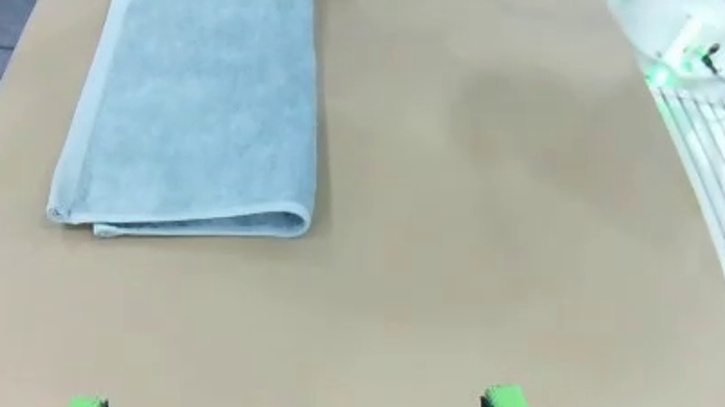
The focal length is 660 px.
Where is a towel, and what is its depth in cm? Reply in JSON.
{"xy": [194, 125], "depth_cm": 48.2}
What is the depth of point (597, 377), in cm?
39.7
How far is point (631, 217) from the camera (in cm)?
47.7
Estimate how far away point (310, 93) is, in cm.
49.9
